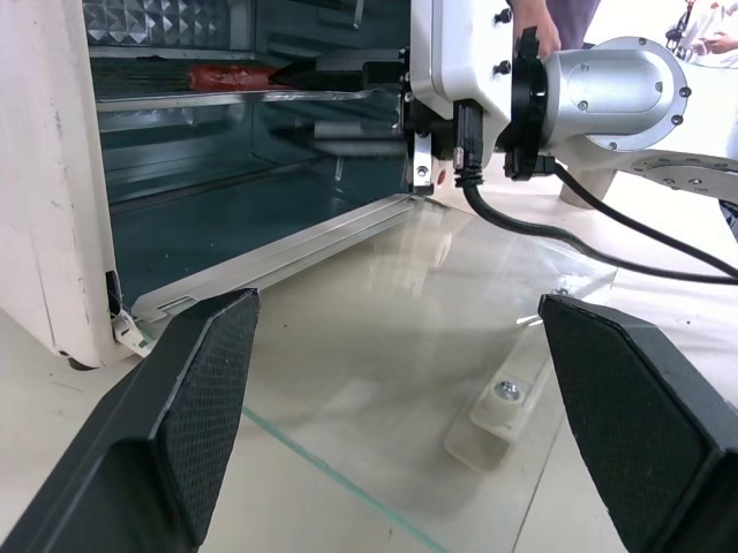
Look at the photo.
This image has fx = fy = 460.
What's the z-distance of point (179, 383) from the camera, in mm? That's 63 millimeters.
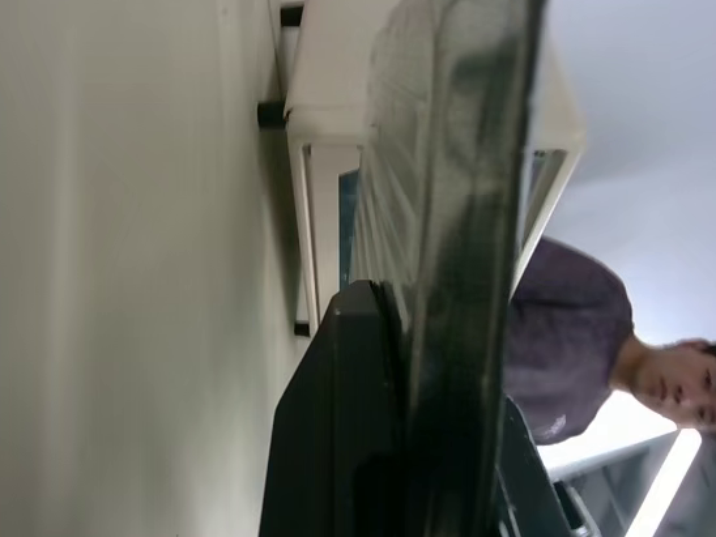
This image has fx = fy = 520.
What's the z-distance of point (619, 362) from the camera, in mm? That's 992 millimeters.
